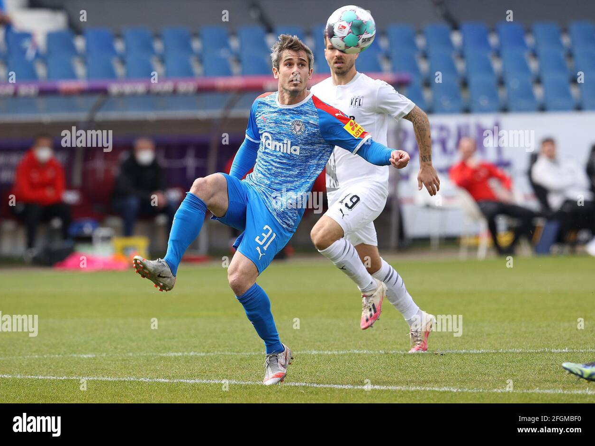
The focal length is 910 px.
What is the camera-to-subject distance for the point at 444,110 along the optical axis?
70.2 ft

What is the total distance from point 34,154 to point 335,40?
1133cm

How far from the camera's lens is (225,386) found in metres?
5.36

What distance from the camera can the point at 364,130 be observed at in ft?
18.9

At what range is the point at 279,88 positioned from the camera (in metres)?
5.79

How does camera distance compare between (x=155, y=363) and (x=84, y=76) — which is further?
(x=84, y=76)

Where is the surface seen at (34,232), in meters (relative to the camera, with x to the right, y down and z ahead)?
(-4.92, 0.18, 16.98)

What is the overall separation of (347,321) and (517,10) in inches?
736

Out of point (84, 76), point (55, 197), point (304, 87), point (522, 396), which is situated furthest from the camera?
point (84, 76)

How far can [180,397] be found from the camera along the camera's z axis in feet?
16.5

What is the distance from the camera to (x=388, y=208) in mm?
18251

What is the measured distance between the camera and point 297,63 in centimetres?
556

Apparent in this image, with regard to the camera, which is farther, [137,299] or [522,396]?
[137,299]

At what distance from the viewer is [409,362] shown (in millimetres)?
6211

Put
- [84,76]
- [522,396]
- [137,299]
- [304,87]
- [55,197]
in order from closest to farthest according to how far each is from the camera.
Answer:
1. [522,396]
2. [304,87]
3. [137,299]
4. [55,197]
5. [84,76]

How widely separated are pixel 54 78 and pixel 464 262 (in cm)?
1102

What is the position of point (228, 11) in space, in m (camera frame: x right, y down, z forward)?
(-1.88, -5.76, 24.69)

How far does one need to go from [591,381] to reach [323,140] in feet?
7.14

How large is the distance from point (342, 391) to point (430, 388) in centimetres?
51

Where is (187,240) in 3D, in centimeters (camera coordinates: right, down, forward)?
(-66, 10, 539)

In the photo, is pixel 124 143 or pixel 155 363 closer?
pixel 155 363

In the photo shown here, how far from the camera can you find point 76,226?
682 inches

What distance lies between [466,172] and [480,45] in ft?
24.9
